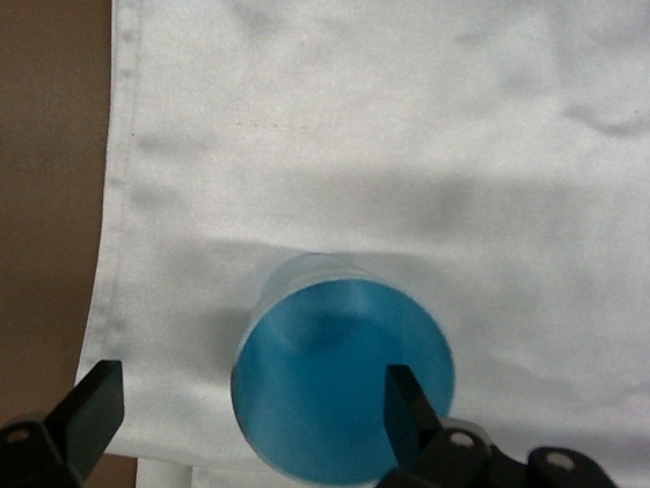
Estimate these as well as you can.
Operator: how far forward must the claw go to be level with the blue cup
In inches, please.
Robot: About 2.4 inches
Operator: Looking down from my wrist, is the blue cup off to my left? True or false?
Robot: False
